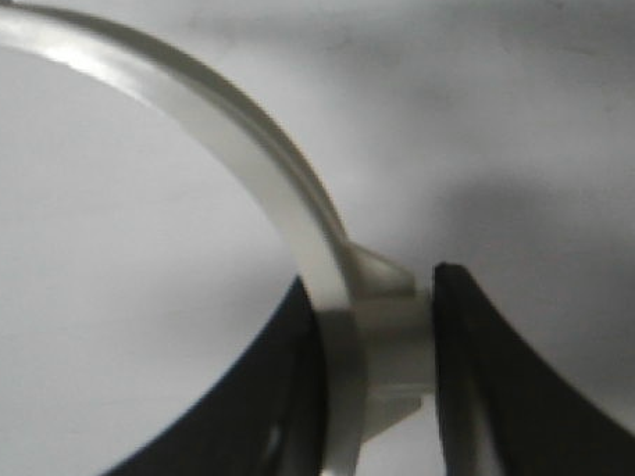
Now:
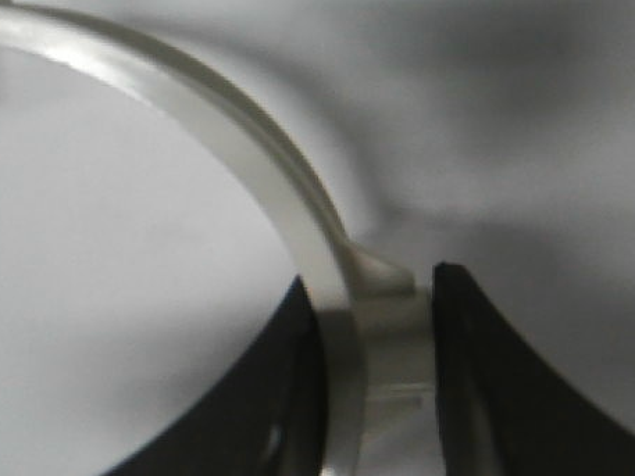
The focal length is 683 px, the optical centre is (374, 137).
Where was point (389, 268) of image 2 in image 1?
moved
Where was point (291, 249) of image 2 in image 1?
moved
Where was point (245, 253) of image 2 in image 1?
out of view
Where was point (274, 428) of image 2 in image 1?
on the gripper
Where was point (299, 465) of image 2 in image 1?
on the gripper
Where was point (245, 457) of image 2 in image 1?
on the gripper
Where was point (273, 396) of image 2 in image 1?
on the gripper
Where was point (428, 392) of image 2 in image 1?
on the gripper
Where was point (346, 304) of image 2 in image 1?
on the gripper
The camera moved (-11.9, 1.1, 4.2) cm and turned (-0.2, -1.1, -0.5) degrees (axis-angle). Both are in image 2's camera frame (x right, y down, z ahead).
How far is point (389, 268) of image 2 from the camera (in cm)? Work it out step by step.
Match in image 1: it moved, so can't triangulate
Estimated depth ≈ 10.5 cm
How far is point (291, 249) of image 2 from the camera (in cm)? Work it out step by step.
Match in image 1: it moved, so can't triangulate
Estimated depth ≈ 10.0 cm
